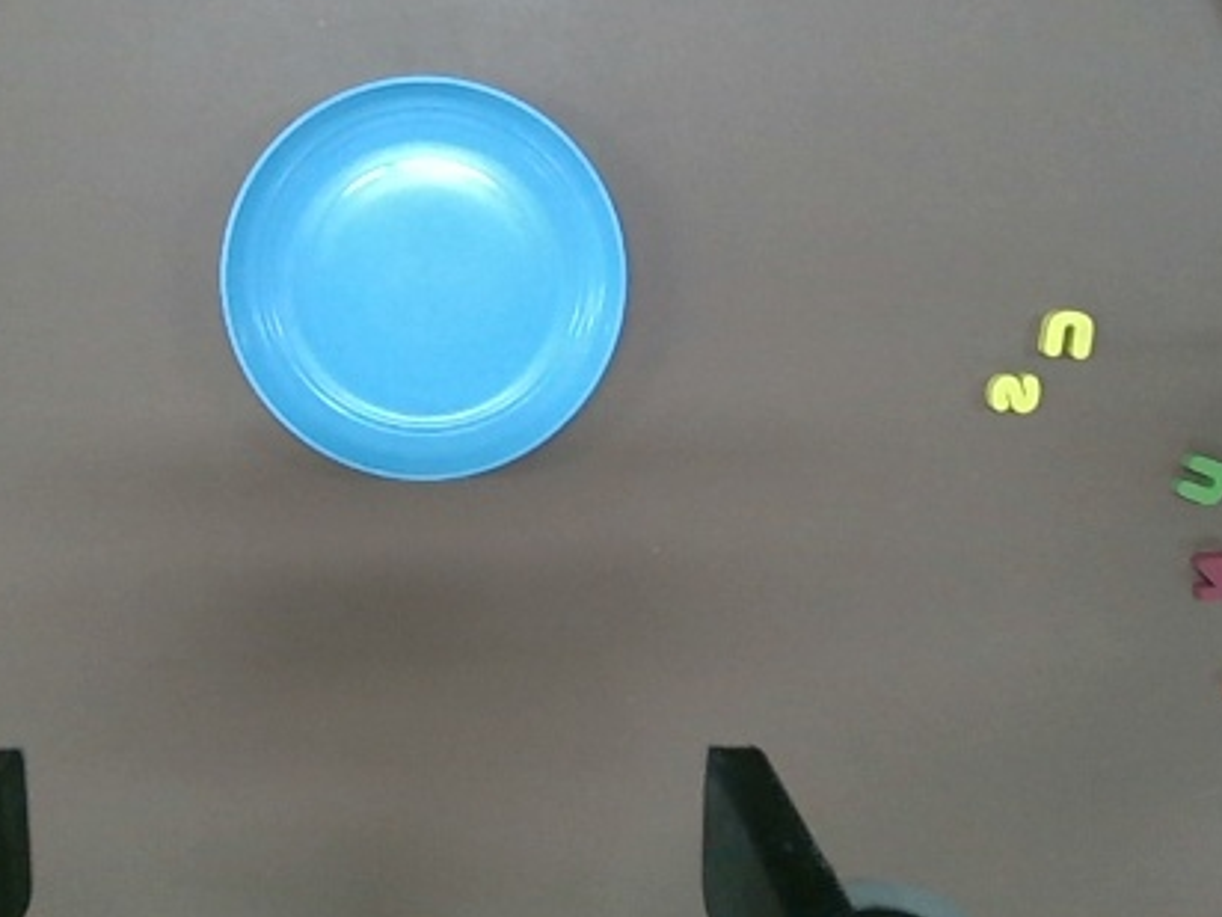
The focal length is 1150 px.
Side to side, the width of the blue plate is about 19.7 centimeters.
